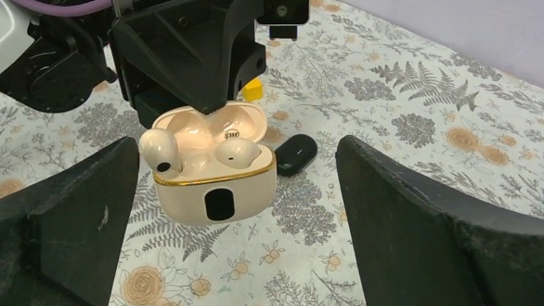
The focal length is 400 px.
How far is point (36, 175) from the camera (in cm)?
49.7
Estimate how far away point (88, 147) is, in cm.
52.7
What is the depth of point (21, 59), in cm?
28.9
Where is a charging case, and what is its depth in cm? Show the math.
Pixel: (213, 192)
Opposite edges: (208, 115), (221, 222)
Apparent span = √((221 - 208)² + (222 - 115)²) = 108 px
Actual span ≈ 4.8 cm
Depth = focal length · actual span / apparent span = 400 · 4.8 / 108 = 17.8 cm
